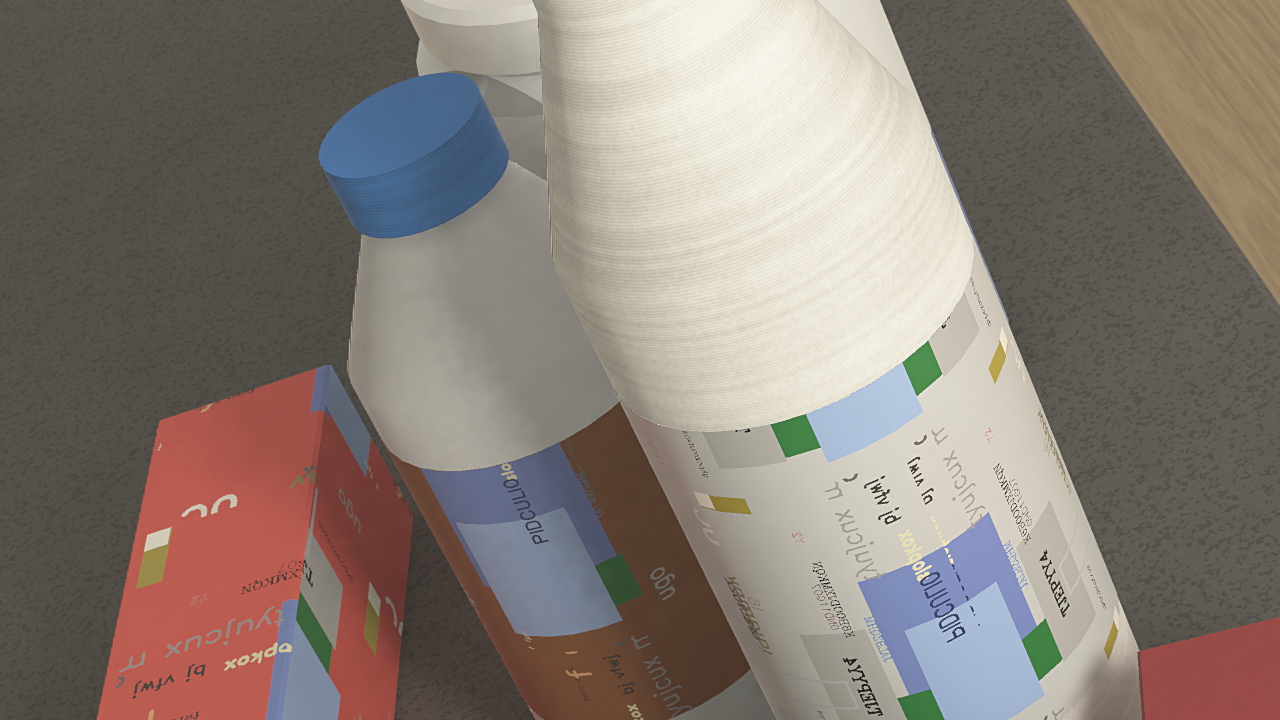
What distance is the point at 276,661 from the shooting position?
60.6 cm

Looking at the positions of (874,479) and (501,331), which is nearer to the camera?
(874,479)

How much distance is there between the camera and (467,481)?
568mm

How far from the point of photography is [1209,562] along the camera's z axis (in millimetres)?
597

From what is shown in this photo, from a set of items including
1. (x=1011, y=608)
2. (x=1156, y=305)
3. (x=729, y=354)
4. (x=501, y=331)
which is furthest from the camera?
(x=1156, y=305)

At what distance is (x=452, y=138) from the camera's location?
1.793 feet

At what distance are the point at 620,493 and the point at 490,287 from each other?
4.5 centimetres

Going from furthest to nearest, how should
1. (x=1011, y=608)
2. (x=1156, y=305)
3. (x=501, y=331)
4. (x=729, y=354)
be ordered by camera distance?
(x=1156, y=305) → (x=501, y=331) → (x=1011, y=608) → (x=729, y=354)

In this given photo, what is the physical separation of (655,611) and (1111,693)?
0.307 ft

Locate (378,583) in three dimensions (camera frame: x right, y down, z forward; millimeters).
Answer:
(-54, 46, 670)

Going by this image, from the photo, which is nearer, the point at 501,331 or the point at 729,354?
the point at 729,354

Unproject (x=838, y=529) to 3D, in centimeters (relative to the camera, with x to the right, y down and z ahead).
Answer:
(3.0, 2.5, 49.0)

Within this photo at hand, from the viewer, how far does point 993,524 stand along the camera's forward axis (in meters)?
0.498

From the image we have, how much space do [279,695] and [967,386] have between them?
16.9 cm

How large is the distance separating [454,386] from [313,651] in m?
0.087

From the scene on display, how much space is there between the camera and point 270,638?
2.011 ft

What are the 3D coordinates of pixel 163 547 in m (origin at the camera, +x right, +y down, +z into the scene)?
(-0.095, 0.038, 0.652)

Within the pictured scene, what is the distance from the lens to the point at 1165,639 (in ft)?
1.919

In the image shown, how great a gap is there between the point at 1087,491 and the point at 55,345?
315 millimetres

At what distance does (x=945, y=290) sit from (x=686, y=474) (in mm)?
49

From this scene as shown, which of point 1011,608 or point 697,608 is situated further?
point 697,608

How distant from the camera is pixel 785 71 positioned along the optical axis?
1.518ft

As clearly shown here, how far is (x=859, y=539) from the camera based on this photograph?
491 mm
